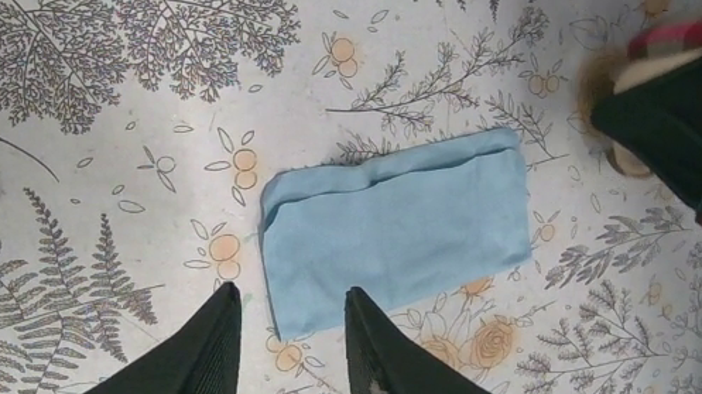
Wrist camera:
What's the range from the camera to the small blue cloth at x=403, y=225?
Approx. 27.9cm.
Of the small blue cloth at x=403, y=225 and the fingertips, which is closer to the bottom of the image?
The fingertips.
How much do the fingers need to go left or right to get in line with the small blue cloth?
Right: 4.7cm.
